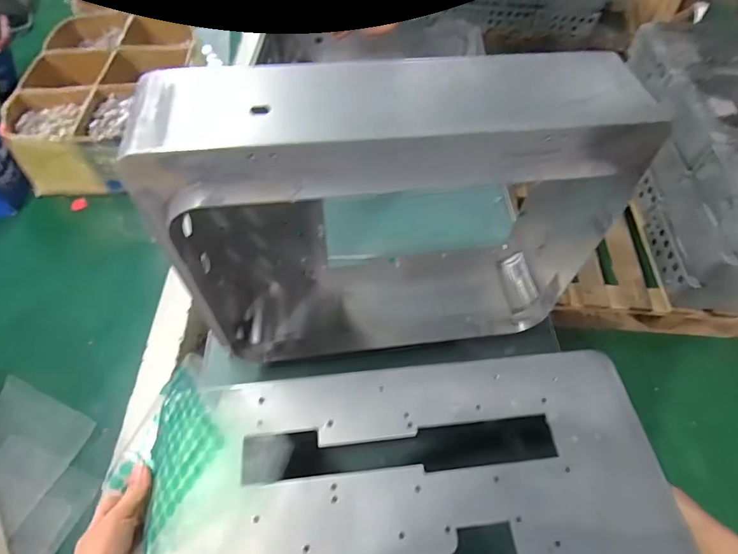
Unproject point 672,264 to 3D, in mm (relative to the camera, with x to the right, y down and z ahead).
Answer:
(946, -38, 1340)

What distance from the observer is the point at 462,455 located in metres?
0.474

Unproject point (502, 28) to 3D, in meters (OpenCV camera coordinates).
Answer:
(0.733, -1.356, 2.368)

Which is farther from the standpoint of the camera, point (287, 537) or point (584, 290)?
point (584, 290)

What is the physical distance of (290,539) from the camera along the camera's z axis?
0.365 meters

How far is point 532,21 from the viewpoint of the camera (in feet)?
7.646

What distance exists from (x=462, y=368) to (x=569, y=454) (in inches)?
4.96

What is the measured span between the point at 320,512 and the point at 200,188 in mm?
291

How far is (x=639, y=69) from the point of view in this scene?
157.1 centimetres

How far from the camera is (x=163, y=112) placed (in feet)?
1.145

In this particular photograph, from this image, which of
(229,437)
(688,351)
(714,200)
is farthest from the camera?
(688,351)

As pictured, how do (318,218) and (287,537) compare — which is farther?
(318,218)

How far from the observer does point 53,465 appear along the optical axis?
0.502 metres

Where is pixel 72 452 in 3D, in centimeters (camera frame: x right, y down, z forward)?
(-34.5, 20.4, 51.1)

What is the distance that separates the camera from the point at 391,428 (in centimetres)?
41.6

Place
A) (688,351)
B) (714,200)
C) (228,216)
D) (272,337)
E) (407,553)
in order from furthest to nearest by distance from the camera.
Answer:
(688,351) > (714,200) > (272,337) > (228,216) > (407,553)

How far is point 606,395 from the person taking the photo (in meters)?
0.438

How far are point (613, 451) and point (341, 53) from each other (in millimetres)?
932

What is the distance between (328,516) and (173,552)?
0.127 meters

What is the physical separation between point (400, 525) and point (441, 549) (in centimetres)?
3.8

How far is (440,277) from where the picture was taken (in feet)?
2.116

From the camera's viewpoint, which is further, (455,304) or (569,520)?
(455,304)

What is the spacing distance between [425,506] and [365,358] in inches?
10.94
